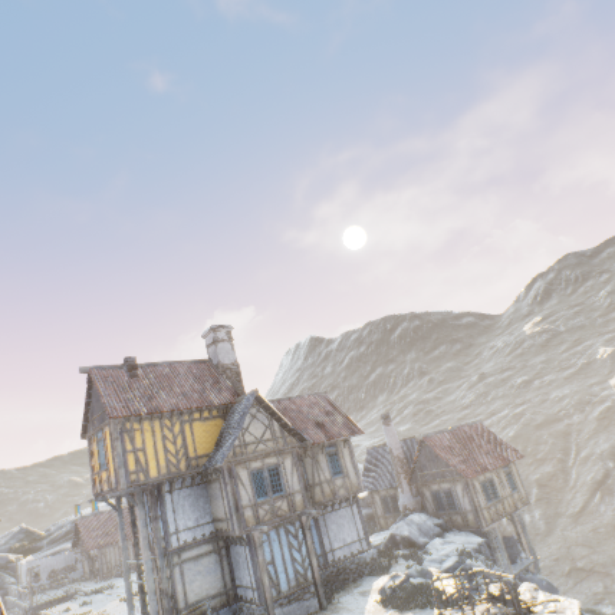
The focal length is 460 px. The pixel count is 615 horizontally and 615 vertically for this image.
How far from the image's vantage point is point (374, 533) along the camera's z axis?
3316 cm

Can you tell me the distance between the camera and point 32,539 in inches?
2264

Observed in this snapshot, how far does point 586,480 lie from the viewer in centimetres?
5135

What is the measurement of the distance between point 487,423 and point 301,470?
61.6 m

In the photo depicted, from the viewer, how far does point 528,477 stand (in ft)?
186

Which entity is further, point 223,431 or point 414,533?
point 414,533

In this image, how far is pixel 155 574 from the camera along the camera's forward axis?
20.3m

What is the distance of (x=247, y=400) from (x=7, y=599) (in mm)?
44485

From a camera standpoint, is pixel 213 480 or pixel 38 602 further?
pixel 38 602

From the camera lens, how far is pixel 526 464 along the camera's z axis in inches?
2337

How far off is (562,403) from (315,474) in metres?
59.6

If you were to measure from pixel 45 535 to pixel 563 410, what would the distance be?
245 feet

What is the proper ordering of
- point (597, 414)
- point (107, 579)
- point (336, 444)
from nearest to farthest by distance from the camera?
point (336, 444) → point (107, 579) → point (597, 414)

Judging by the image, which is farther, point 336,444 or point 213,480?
point 336,444

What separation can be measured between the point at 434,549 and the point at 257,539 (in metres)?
11.3

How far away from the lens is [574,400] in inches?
2738

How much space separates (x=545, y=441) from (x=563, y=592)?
25700 mm

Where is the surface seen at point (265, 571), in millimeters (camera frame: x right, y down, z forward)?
(-1885, 11320, 19170)

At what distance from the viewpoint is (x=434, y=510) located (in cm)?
3099

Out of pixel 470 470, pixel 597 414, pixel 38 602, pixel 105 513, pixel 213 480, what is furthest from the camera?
pixel 597 414

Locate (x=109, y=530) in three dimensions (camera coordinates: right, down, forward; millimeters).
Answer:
(-20138, 22837, 44407)

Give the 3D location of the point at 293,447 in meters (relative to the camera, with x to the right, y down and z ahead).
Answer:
(-0.79, 7.11, 22.75)

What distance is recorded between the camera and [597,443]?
5666 centimetres
